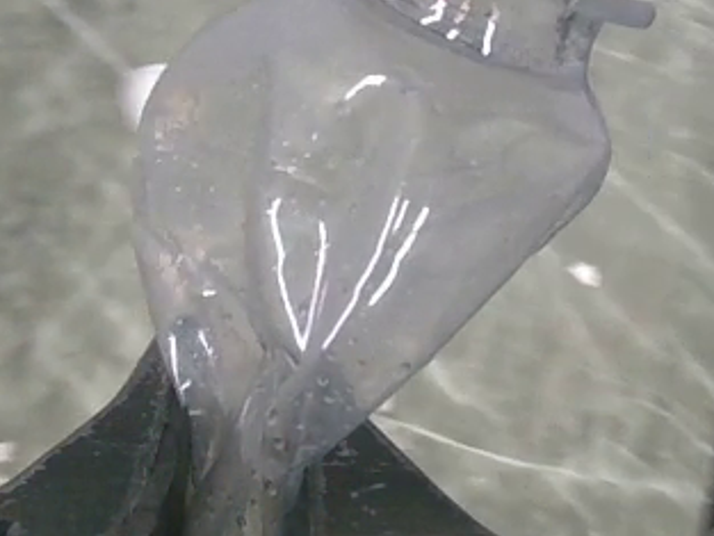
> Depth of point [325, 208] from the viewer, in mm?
87 mm.
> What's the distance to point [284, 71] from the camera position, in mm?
88 mm.
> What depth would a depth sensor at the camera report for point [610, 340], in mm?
415 mm.
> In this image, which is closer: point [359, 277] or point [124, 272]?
Point [359, 277].
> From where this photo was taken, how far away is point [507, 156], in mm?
86 mm.
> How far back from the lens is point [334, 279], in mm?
86 mm.
